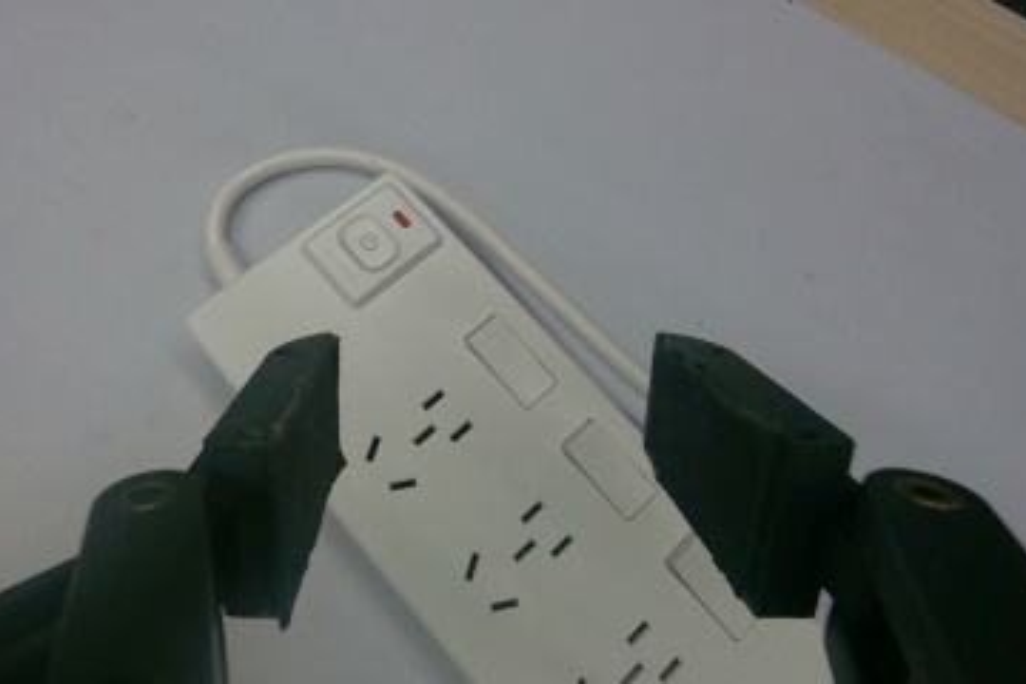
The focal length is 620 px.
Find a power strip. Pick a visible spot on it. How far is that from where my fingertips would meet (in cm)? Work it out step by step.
Where the fingertips would meet: at (486, 377), depth ~ 11.2 cm
Power strip: at (508, 514), depth ~ 18.0 cm
Forward = object depth - fingertip depth = 18.0 - 11.2 = 6.8 cm
Right of the fingertips ~ 1.2 cm
Down from the fingertips ~ 4.4 cm
Distance = sqrt(forward**2 + right**2 + down**2) = sqrt(6.8**2 + 1.2**2 + 4.4**2) = 8.2 cm
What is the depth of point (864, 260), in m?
0.24
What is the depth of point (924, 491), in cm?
6.6
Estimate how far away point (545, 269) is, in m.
0.23
